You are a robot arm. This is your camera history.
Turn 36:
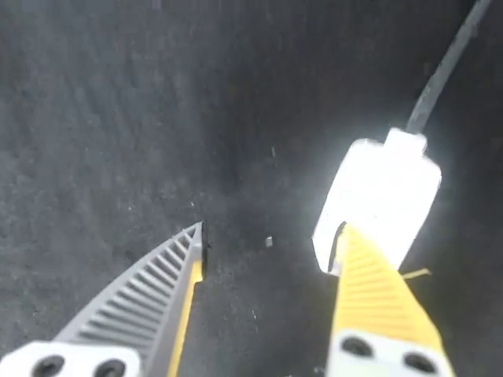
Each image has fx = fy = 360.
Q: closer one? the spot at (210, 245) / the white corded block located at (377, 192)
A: the white corded block located at (377, 192)
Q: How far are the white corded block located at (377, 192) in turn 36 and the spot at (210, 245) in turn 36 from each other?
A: 6.9 centimeters
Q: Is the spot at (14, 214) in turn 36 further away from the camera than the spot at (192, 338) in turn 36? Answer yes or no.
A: no
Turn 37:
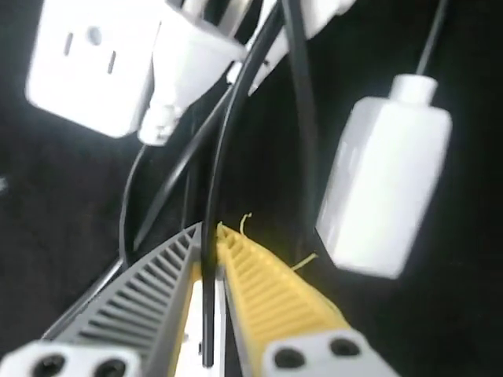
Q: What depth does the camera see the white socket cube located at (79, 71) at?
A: 8.9 centimeters
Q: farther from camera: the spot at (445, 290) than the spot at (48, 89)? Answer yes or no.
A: yes
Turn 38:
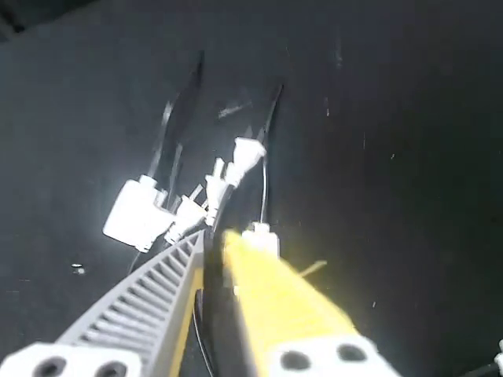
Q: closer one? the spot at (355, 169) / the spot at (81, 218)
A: the spot at (355, 169)
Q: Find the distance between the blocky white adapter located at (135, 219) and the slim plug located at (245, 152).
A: 10.5 centimeters
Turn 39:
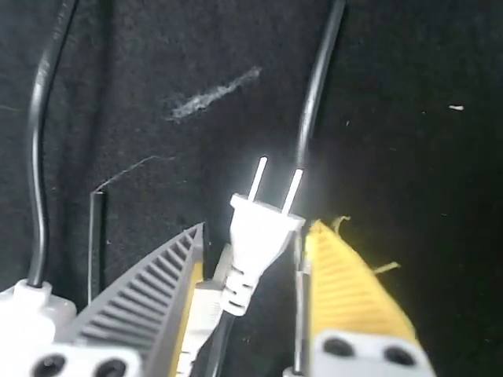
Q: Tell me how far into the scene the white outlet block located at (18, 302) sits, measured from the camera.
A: 12.8 centimeters
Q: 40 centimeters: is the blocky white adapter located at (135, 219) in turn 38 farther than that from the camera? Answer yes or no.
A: no
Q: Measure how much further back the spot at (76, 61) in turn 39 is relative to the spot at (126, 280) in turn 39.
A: 2.8 centimeters
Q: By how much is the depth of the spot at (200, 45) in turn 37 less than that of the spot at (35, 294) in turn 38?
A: 23.8 centimeters
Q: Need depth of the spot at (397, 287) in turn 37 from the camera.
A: 13.3 centimeters
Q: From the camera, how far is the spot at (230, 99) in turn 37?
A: 9.8 centimeters
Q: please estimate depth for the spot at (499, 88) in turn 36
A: 12.7 centimeters
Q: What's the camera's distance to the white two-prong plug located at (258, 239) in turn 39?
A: 11.2 centimeters
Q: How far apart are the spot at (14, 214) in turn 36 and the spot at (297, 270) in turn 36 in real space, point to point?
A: 11.8 centimeters
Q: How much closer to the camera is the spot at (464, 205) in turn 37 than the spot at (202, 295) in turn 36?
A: 4.1 centimeters
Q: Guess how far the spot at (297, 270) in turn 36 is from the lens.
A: 15.8 centimeters
